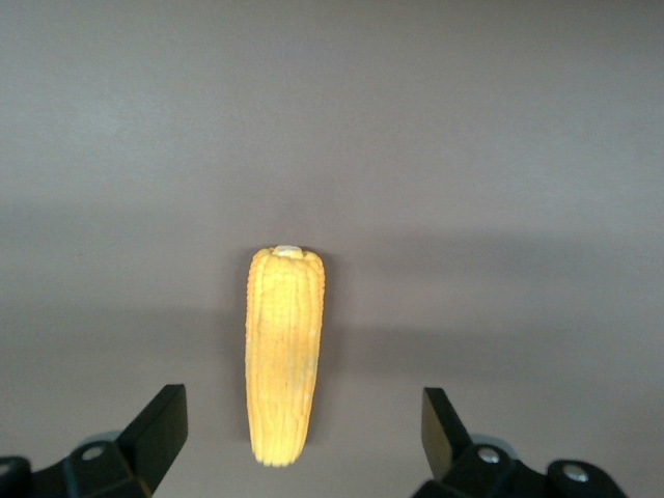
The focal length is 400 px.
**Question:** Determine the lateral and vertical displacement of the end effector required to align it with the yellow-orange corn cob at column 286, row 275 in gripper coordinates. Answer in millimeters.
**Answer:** Left by 18 millimeters, then up by 35 millimeters.

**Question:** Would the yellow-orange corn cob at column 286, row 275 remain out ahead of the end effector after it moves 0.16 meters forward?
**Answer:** Nope.

